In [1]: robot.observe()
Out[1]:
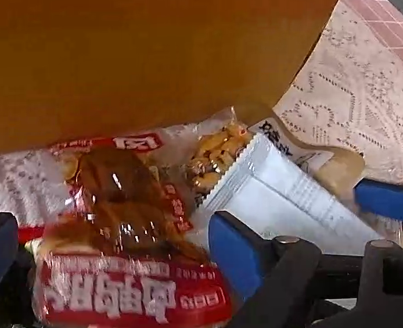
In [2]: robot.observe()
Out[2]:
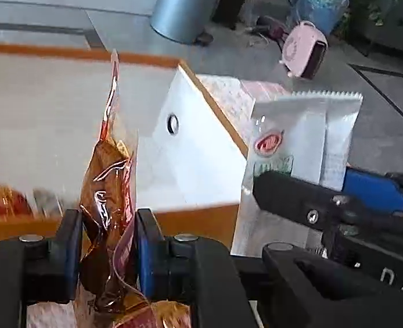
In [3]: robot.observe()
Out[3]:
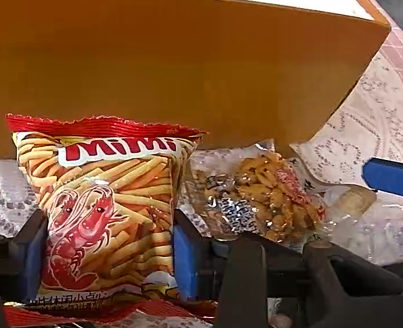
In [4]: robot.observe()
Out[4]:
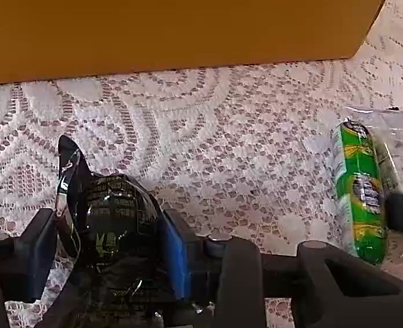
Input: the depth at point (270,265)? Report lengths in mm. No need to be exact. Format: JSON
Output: {"value_mm": 100}
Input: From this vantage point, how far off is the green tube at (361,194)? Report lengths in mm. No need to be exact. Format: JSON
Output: {"value_mm": 195}
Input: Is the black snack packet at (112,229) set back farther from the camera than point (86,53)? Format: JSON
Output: {"value": false}
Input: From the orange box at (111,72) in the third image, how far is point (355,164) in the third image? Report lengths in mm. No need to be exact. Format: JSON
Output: {"value_mm": 234}
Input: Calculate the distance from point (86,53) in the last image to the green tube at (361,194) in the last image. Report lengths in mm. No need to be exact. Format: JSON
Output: {"value_mm": 154}
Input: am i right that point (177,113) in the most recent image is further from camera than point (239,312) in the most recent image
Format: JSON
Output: {"value": true}
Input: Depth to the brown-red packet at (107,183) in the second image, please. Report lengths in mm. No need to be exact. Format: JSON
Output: {"value_mm": 138}
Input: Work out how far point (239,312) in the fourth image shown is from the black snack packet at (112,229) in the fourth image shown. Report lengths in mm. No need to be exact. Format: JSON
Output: {"value_mm": 66}
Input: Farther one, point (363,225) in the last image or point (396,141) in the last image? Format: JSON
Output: {"value": "point (396,141) in the last image"}
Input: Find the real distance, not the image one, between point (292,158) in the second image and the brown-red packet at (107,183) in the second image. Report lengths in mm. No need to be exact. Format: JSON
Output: {"value_mm": 108}
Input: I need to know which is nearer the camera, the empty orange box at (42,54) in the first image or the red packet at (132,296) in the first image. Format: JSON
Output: {"value": "red packet"}
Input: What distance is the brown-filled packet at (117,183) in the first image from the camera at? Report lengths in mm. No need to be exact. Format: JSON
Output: {"value_mm": 188}
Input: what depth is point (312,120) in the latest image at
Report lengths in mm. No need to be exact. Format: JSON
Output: {"value_mm": 253}
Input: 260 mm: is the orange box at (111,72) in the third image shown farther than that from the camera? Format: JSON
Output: {"value": false}
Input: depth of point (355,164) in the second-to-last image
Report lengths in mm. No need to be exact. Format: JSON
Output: {"value_mm": 352}
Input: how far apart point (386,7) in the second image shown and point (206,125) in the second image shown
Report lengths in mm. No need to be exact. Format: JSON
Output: {"value_mm": 2618}
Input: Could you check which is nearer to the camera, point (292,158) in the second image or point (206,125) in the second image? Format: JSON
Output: {"value": "point (292,158) in the second image"}
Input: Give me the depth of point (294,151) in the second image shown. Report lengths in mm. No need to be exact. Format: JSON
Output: {"value_mm": 214}
